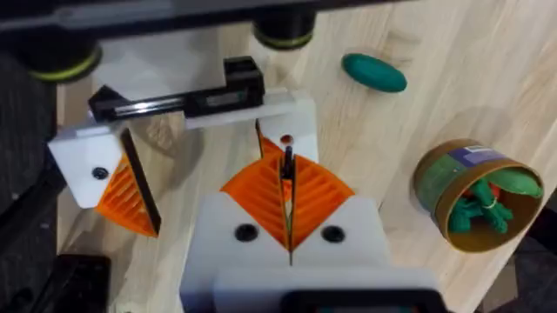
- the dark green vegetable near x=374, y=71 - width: 34 millimetres.
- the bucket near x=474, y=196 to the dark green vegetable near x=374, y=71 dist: 232 millimetres.
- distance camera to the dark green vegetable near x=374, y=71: 381 millimetres.
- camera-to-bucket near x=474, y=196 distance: 444 millimetres.
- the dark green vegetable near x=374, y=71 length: 89 millimetres.
